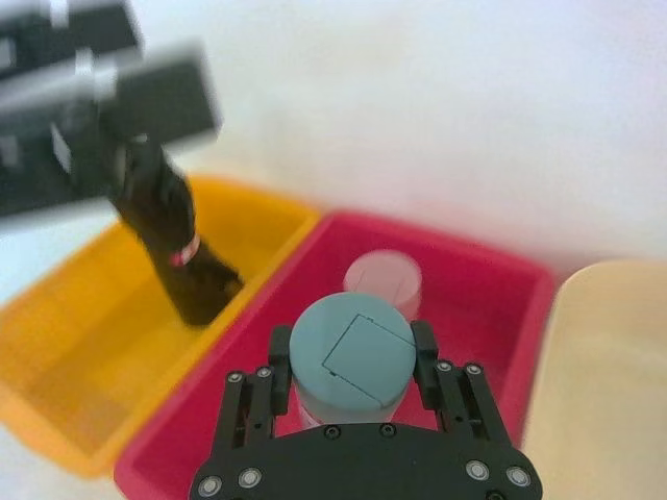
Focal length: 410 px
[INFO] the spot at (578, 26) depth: 0.20 metres.
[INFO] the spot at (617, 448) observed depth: 0.26 metres.
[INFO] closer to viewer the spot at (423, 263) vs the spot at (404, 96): The spot at (404, 96).
